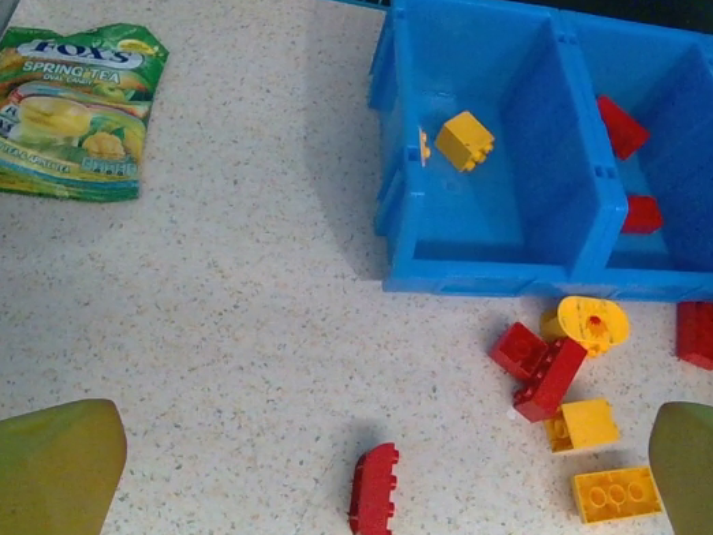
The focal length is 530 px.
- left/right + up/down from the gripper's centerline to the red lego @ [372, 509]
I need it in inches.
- left by 0.3 in; down by 9.0 in
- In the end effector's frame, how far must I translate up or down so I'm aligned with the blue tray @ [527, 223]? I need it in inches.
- down by 5.2 in
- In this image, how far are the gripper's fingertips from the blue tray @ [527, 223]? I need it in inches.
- 16.0 in
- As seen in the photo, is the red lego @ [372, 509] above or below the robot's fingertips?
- below
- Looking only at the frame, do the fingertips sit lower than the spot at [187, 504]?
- no
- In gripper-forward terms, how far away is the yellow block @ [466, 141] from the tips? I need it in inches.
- 15.7 in
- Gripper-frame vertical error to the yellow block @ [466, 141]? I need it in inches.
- down by 2.7 in
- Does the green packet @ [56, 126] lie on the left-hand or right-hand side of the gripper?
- left
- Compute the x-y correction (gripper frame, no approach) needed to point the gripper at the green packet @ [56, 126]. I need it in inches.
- left by 10.0 in; down by 1.4 in
